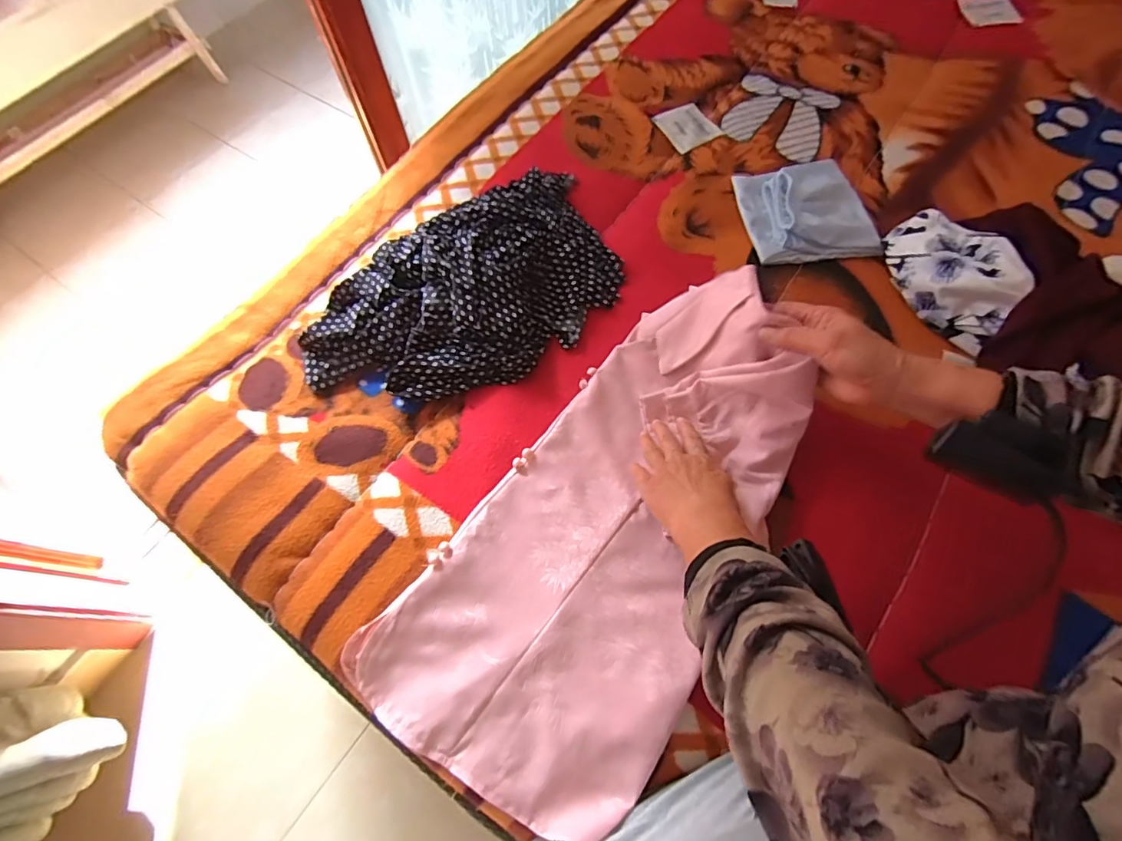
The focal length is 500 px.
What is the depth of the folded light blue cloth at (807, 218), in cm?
64.1
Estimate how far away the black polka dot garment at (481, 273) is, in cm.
58.2
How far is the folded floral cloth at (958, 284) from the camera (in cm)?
56.3
